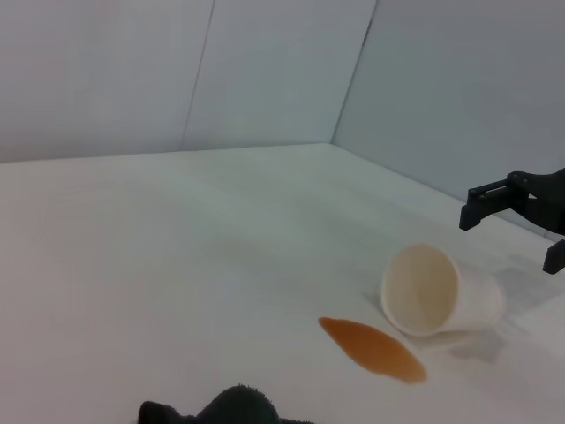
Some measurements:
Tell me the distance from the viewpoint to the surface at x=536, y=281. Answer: 63.6 cm
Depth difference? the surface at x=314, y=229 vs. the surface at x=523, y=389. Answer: 16.1 cm
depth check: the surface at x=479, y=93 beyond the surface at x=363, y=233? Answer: Yes
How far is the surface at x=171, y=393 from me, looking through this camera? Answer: 28.0 cm
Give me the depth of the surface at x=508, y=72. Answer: 80.7 cm
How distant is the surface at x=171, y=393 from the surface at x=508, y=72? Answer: 72.8 cm
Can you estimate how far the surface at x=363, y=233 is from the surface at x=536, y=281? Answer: 22.0 cm
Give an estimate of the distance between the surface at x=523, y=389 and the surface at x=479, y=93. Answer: 55.2 cm
